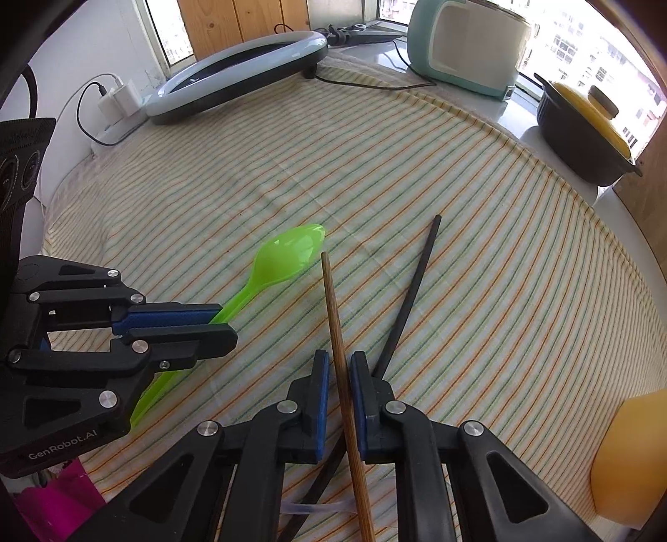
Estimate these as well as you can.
### What depth does the camera see the spoon near (288, 255) at?
[A] 51.3 cm
[B] 24.0 cm
[C] 11.2 cm
C

### Checking: how far is pixel (403, 117) from my camera right now?
[A] 19.3 cm
[B] 31.2 cm
[C] 50.3 cm
[D] 81.2 cm
A

### Can you tell how far the brown wooden chopstick near (337, 325) is from the camera?
[A] 12.5 cm
[B] 7.9 cm
[C] 5.0 cm
A

### How long would a straight line from the brown wooden chopstick near (337, 325) to the striped tablecloth near (417, 167) be?
[A] 25.7 cm
[B] 13.3 cm
[C] 6.9 cm
B

### Which of the two, the black chopstick near (411, 292) or the striped tablecloth near (417, 167), is further from the camera?
[A] the black chopstick
[B] the striped tablecloth
B

